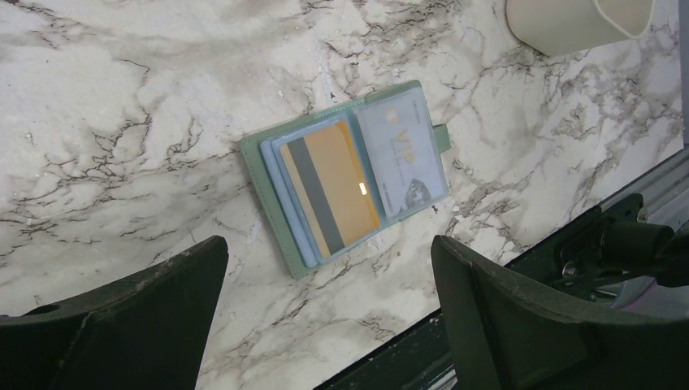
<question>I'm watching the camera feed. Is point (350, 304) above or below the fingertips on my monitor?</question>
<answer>below</answer>
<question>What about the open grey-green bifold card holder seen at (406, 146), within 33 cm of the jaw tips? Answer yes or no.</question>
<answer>yes</answer>
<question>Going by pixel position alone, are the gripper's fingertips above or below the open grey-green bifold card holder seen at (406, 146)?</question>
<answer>below</answer>
